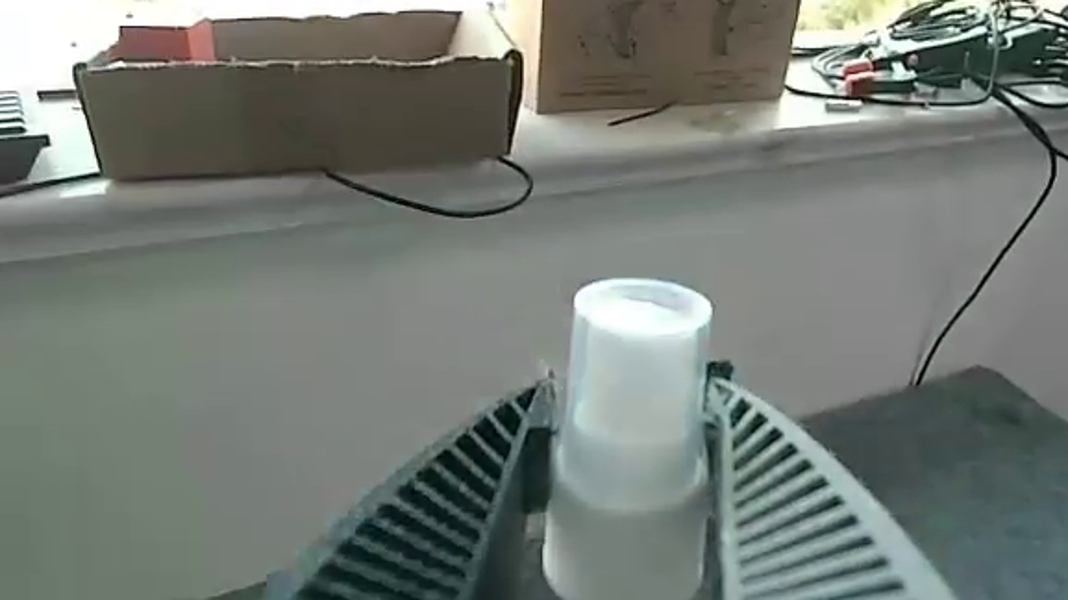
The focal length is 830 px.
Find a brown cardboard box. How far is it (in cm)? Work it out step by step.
Location: (363, 93)
Endpoints: (83, 105), (521, 85)
Apparent size = sqrt((521 - 83)**2 + (105 - 85)**2) = 438 px
Real size ~ 18.1 cm
Distance = focal length * real size / apparent size = 830 * 18.1 / 438 = 34.3 cm
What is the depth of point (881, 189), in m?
0.624
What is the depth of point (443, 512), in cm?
10.3
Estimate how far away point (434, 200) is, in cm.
40.4
